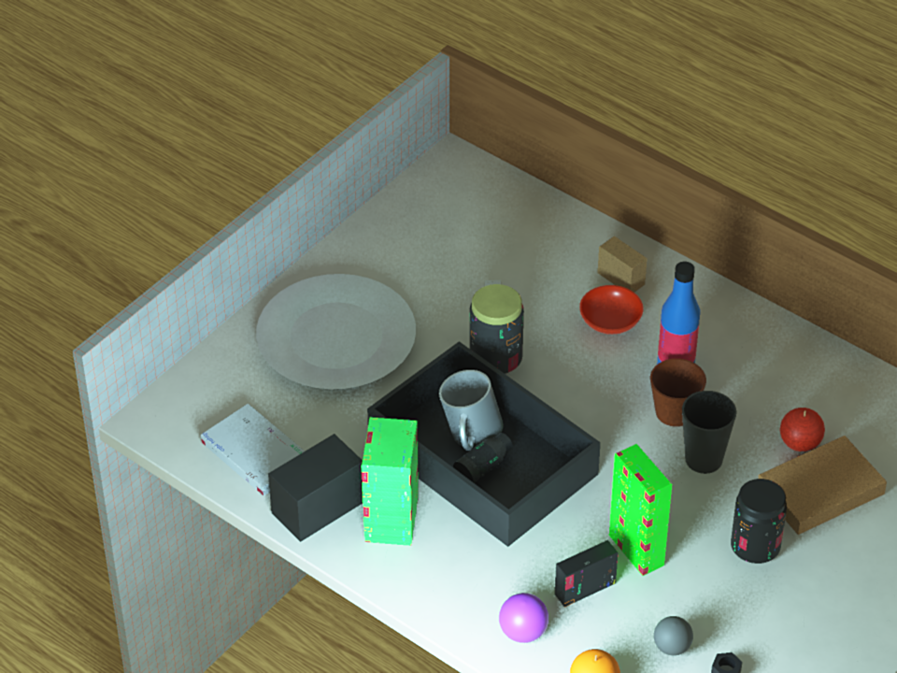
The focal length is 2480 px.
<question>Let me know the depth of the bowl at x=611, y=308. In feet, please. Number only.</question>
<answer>13.3</answer>
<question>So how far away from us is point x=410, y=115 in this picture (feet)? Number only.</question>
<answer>13.8</answer>
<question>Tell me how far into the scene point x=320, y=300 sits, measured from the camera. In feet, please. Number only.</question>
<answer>13.3</answer>
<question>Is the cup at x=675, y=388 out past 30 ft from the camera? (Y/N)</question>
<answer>N</answer>
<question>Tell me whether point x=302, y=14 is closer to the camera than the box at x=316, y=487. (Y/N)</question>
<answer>N</answer>
